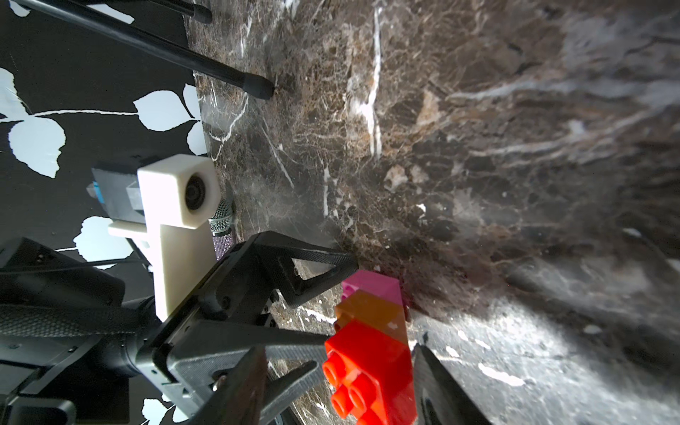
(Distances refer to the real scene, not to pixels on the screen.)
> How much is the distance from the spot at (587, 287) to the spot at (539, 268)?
0.5 inches
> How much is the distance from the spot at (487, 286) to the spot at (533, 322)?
0.8 inches
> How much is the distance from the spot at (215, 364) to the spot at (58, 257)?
5.1 inches
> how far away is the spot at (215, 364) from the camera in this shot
4.4 inches
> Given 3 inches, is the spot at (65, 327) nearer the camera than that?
No
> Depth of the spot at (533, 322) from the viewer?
3.8 inches
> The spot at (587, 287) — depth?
3.2 inches
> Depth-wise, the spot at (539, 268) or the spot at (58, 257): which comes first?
The spot at (539, 268)
